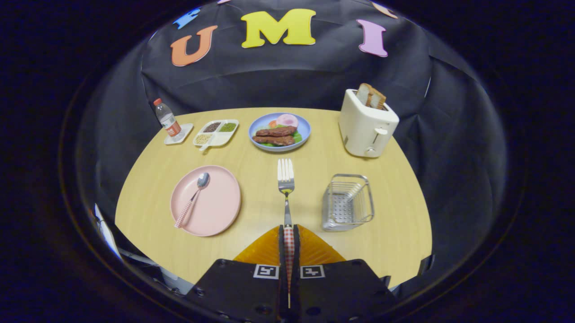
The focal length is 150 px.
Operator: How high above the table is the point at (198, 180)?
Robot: 0.019 meters
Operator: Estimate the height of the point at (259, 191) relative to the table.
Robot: 0.000 meters
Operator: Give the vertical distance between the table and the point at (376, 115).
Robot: 0.164 meters
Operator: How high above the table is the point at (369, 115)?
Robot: 0.162 meters
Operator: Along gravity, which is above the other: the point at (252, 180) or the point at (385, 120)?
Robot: the point at (385, 120)
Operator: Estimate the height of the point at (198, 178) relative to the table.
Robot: 0.020 meters
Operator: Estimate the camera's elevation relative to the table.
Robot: 0.313 meters
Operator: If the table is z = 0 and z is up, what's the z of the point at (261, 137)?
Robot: 0.031 meters
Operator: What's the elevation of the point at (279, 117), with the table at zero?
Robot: 0.030 meters
